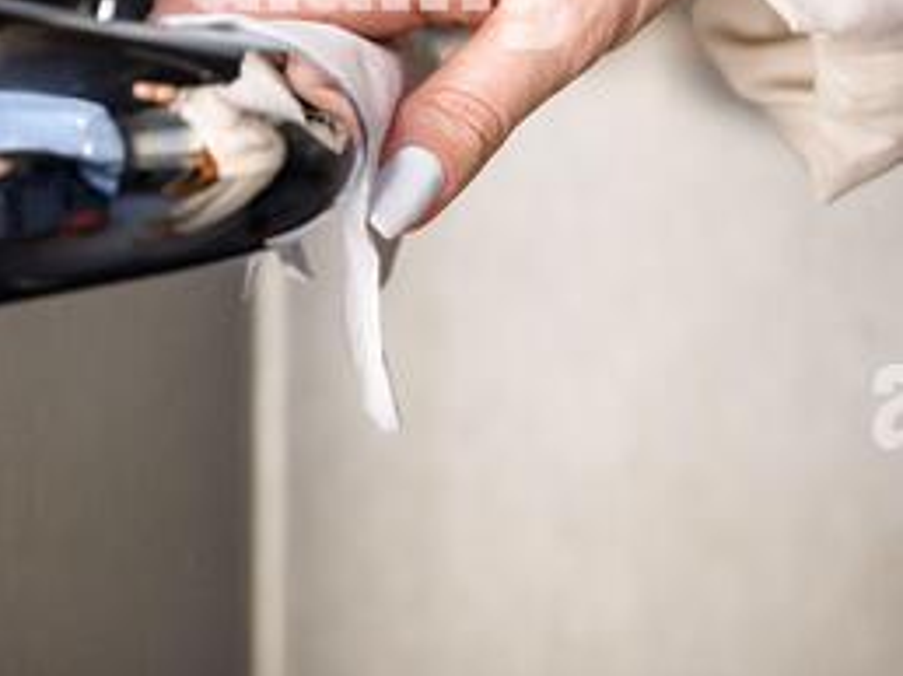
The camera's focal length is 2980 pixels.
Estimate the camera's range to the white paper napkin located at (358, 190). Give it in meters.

0.735 m.

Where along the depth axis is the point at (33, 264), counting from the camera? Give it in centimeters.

64.5 cm.

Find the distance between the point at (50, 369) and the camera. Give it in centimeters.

95.5 cm.

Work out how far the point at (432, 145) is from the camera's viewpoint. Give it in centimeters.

77.6 cm.

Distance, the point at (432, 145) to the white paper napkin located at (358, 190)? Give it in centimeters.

4.6 cm.

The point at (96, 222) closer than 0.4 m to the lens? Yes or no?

No.

